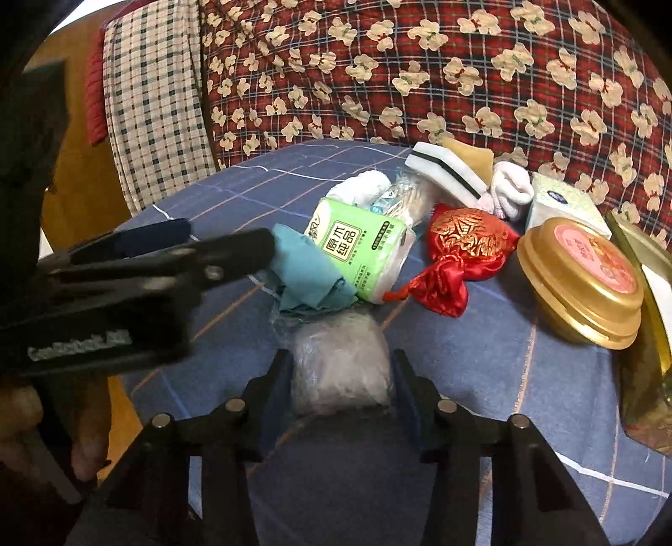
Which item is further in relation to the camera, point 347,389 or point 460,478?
point 347,389

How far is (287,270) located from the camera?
139 millimetres

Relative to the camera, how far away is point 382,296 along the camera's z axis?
162 millimetres

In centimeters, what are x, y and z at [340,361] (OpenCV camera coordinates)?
(0.1, 3.2, 11.2)

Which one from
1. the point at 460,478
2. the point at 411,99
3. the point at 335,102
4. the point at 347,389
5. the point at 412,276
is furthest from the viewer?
the point at 335,102

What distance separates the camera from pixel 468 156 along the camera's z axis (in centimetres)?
22.3

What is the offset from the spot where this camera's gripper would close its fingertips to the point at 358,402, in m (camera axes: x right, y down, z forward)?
(0.007, 0.013, -0.025)

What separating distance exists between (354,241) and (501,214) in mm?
191

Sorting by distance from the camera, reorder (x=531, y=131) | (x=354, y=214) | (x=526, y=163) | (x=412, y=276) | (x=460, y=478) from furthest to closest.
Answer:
(x=526, y=163), (x=531, y=131), (x=412, y=276), (x=354, y=214), (x=460, y=478)

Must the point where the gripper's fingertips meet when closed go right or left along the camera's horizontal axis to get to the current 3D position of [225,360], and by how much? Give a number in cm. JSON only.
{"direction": "left", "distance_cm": 7.1}

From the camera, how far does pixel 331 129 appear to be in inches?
22.82

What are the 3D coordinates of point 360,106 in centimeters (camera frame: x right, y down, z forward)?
(4.7, -40.8, 47.2)

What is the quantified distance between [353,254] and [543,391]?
152 millimetres

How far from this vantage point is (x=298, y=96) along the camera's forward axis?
0.554m

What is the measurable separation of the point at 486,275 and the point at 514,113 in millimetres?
373

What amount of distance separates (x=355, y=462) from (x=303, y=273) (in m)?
0.103

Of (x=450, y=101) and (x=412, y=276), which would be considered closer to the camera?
(x=412, y=276)

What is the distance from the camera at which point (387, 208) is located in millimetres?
211

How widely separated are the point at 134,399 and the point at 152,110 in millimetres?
949

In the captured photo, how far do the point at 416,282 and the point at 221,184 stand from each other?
0.408 meters

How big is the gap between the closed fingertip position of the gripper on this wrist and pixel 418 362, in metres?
0.049

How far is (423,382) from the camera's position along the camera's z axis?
0.297ft

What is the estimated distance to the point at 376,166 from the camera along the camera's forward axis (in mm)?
395

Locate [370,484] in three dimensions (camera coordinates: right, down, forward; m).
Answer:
(0.015, 0.090, 0.094)

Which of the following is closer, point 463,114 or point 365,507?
point 365,507

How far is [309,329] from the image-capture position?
0.131 meters

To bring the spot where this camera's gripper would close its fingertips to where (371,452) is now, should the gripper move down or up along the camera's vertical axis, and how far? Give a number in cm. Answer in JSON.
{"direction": "down", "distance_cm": 4.2}
